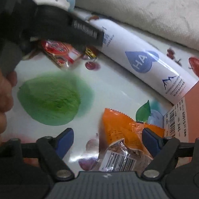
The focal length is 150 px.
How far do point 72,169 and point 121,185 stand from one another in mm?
125

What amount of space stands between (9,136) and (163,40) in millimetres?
389

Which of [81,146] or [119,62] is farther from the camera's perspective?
[119,62]

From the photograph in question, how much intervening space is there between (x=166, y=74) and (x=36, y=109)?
0.638ft

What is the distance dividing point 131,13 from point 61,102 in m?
0.264

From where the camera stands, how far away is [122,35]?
22.6 centimetres

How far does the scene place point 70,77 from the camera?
0.226 meters

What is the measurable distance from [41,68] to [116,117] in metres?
0.140

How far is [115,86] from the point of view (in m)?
0.236

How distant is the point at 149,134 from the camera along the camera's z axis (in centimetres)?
11.6

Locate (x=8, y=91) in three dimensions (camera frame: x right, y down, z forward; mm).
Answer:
(-77, -7, 110)

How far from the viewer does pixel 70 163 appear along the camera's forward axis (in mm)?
162

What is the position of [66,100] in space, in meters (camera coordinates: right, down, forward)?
(-0.046, 0.001, 0.205)

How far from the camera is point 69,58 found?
0.761ft

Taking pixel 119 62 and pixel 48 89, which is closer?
pixel 48 89

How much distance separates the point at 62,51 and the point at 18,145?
0.192m

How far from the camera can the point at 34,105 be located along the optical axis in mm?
190

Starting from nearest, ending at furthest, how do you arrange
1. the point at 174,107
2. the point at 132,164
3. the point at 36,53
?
the point at 132,164 < the point at 174,107 < the point at 36,53

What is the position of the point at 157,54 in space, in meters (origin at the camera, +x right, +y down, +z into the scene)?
(0.091, -0.071, 0.216)

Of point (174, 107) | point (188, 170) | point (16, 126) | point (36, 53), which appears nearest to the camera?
point (188, 170)

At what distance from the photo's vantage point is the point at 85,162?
166mm

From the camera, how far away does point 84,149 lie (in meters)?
0.174
